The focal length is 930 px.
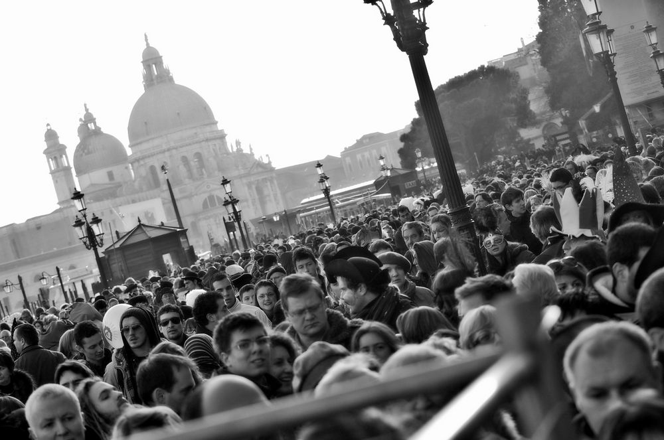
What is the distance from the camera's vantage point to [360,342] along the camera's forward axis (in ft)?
14.8

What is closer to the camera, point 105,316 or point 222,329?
point 222,329

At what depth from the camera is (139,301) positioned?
10.6 meters

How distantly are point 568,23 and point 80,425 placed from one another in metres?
62.5

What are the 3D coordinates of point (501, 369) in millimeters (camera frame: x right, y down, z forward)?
(209, 184, 1149)

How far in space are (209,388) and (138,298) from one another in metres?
7.76

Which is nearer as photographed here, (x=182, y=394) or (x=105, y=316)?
(x=182, y=394)

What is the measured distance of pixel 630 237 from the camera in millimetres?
4438

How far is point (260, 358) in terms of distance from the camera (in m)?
4.83

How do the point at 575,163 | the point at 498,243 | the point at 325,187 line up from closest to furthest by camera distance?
the point at 498,243, the point at 575,163, the point at 325,187

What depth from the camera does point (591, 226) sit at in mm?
7125

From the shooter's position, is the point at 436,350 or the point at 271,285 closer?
the point at 436,350

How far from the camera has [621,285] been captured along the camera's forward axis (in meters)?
4.29

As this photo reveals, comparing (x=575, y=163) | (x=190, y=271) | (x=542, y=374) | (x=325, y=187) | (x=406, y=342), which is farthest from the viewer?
(x=325, y=187)

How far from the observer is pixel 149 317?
712 cm

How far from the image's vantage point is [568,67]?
2480 inches

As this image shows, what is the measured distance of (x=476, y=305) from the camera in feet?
15.5

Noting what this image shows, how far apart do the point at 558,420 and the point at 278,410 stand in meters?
0.35

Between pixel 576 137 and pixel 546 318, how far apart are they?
5327cm

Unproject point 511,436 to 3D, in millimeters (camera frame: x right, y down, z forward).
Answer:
(349, 420, 1810)

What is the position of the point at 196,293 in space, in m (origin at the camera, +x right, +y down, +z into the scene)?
(-1.40, 0.76, 9.66)

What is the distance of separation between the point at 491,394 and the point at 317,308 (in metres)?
4.31

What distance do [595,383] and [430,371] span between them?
1445mm
